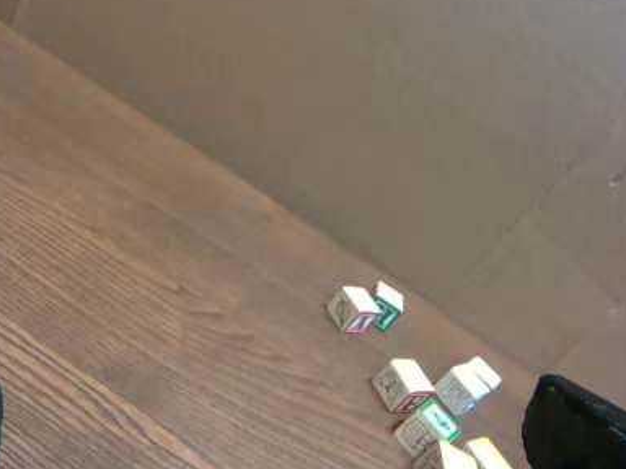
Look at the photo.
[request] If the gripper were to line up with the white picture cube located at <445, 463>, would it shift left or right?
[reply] right
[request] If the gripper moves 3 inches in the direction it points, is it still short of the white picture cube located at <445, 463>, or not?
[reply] yes
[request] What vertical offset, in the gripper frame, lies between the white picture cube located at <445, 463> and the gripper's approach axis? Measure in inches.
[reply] 8.9 inches down
